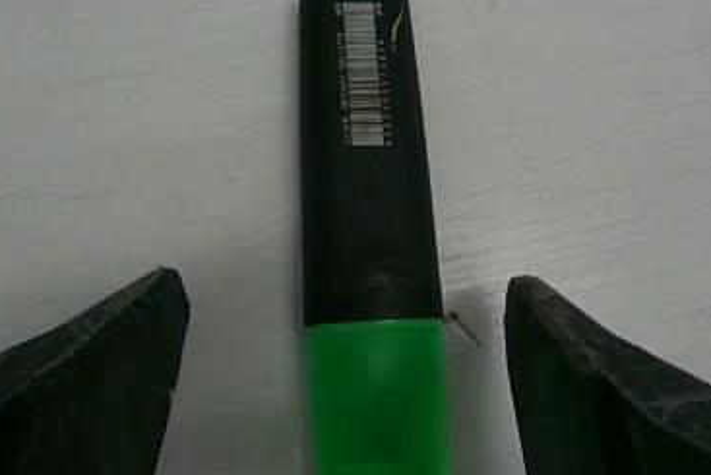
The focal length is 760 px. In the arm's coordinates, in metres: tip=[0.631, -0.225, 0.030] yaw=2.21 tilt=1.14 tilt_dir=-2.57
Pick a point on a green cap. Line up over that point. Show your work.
Green cap: at (380, 437)
Where the gripper would land: (341, 292)
Gap right in the picture ~ 0.007 m
Gap up in the picture ~ -0.028 m
Picture right, in the arm's axes = (cos(yaw), sin(yaw)) = (cos(2.21), sin(2.21)) = (-0.597, 0.803)
Picture up, in the arm's axes = (-sin(yaw), cos(yaw)) = (-0.803, -0.597)
Move = gap right * picture right + gap up * picture up = 0.007 * (-0.597, 0.803) + (-0.028) * (-0.803, -0.597) = (0.018, 0.022) m
Target = tip + move = (0.631, -0.225) + (0.018, 0.022) = (0.649, -0.203) m
Distance to move = sqrt(0.018**2 + 0.022**2) = 0.028 m
Lined up before the move (within 0.02 m)? 0.028 >= 0.02, so no
